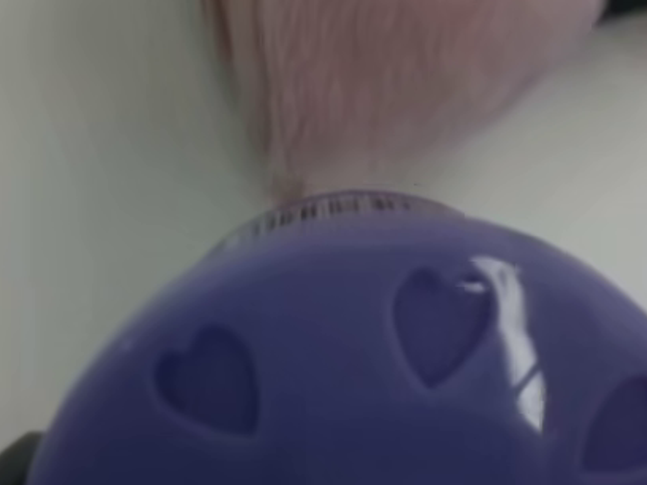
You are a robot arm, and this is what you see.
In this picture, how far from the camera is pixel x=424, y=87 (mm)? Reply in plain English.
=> 196 mm or so.
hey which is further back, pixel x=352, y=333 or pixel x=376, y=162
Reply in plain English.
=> Pixel x=376, y=162 sits farther back.
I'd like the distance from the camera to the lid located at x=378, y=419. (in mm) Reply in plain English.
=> That's 90 mm.
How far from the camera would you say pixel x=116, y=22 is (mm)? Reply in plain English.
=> Pixel x=116, y=22 sits about 231 mm away.
